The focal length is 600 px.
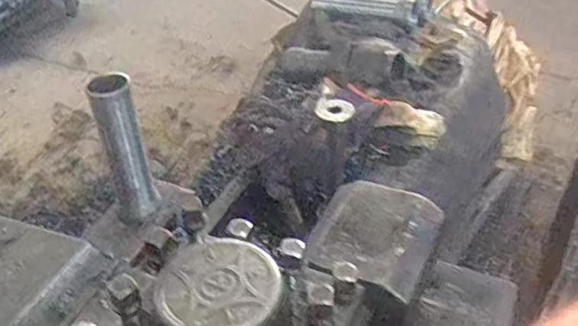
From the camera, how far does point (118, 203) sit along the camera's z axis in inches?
28.94

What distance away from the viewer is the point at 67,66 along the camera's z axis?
8.732ft

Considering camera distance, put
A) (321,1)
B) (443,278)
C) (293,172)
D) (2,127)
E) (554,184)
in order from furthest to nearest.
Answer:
(2,127) > (554,184) > (321,1) > (293,172) > (443,278)

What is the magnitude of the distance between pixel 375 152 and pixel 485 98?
28.6 centimetres

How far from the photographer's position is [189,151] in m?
2.122

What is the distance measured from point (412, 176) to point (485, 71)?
1.057ft

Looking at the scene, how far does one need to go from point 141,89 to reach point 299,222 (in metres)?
1.895

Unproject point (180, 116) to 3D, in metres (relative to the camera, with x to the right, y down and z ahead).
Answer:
(-0.425, -0.180, 2.338)

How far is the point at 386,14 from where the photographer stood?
1.026 meters

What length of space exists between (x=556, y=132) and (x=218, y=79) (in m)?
1.350

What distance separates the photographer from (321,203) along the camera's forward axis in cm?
82.9

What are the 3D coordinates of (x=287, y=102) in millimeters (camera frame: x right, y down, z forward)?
(-3, -89, 879)

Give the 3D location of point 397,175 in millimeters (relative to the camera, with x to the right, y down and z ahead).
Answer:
(152, 18, 839)

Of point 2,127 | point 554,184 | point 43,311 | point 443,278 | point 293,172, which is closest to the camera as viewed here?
point 43,311

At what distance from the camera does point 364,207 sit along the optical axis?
61.6 centimetres

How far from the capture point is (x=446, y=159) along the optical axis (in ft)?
2.937

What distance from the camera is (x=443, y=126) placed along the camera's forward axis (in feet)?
2.839

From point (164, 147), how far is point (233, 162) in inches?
54.37

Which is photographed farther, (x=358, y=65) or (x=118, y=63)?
(x=118, y=63)

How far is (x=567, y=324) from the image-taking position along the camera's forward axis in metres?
0.342

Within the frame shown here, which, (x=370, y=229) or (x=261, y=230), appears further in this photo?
(x=261, y=230)

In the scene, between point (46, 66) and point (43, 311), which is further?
point (46, 66)

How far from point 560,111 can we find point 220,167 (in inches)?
72.66
